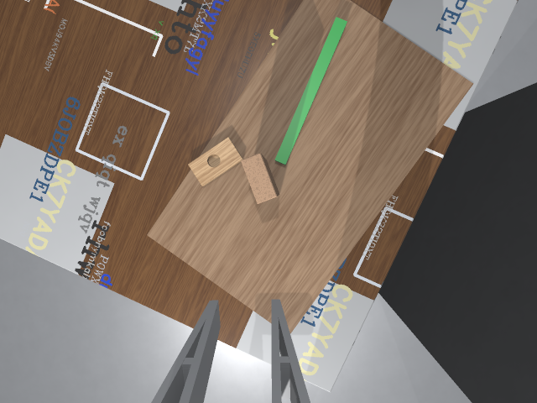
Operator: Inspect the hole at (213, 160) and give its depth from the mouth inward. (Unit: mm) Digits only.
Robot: 7
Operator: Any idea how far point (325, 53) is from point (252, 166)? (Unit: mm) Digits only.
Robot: 178
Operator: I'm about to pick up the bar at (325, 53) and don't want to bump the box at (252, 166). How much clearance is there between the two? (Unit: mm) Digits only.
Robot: 9
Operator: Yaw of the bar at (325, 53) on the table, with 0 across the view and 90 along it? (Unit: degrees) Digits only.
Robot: 67
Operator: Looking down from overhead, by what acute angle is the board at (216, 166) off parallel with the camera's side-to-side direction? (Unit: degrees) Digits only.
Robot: 33
